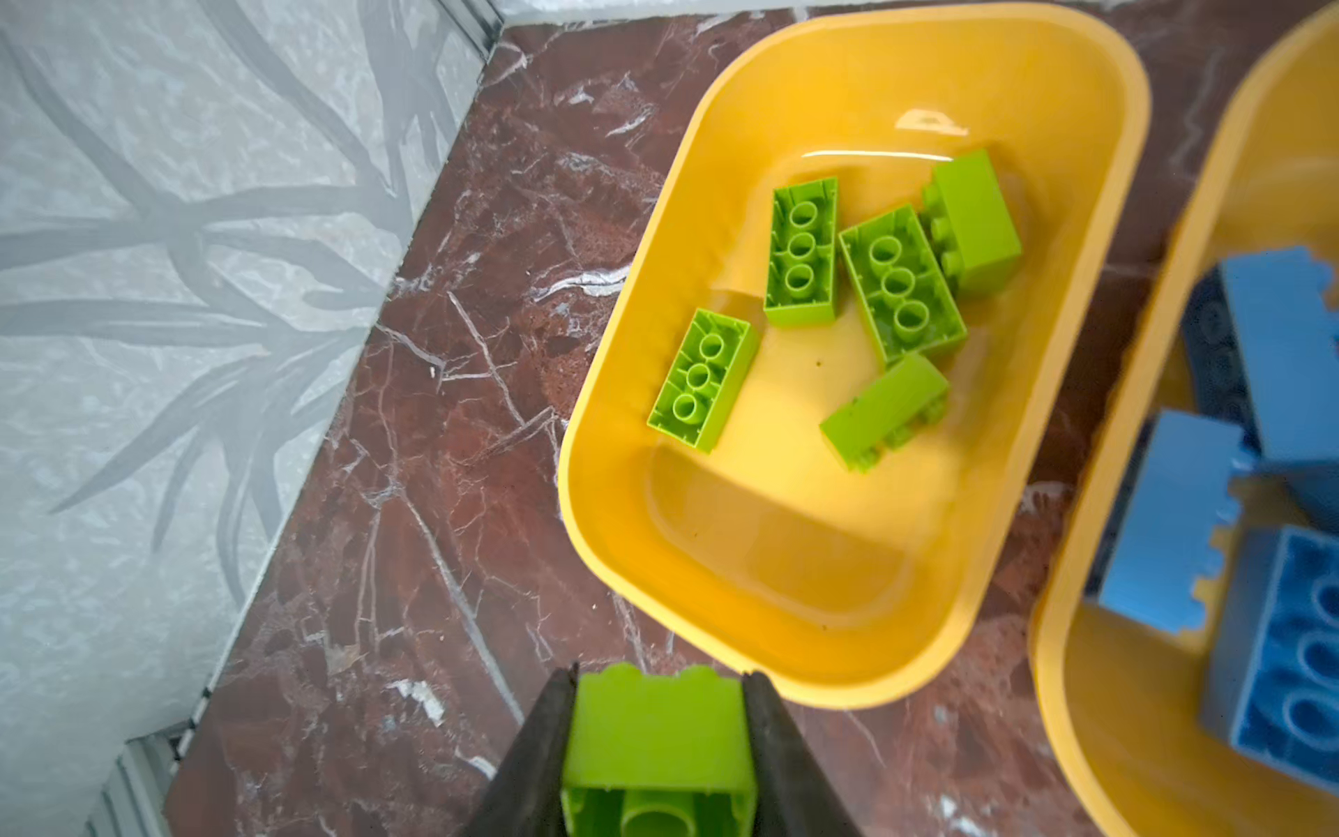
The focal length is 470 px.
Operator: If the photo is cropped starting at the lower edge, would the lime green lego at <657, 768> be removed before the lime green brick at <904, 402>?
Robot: yes
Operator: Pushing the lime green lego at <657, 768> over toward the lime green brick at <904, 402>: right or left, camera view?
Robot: right
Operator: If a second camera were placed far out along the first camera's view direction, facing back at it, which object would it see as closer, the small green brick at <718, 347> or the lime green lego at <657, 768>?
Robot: the small green brick
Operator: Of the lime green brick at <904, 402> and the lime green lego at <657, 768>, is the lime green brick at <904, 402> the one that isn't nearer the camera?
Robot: yes
